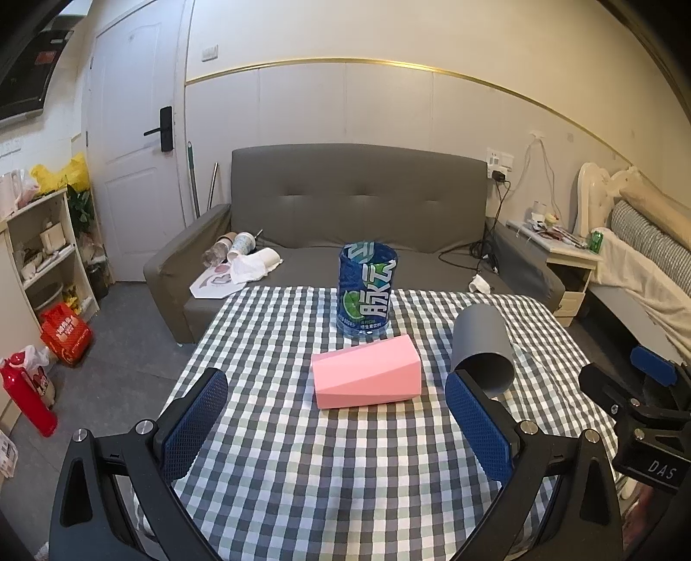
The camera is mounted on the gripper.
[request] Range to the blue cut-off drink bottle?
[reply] 29.0 centimetres
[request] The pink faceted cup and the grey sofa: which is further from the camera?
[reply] The grey sofa
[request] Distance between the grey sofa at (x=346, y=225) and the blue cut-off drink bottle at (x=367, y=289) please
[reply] 85.1 centimetres
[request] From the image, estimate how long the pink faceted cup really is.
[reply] 9.5 centimetres
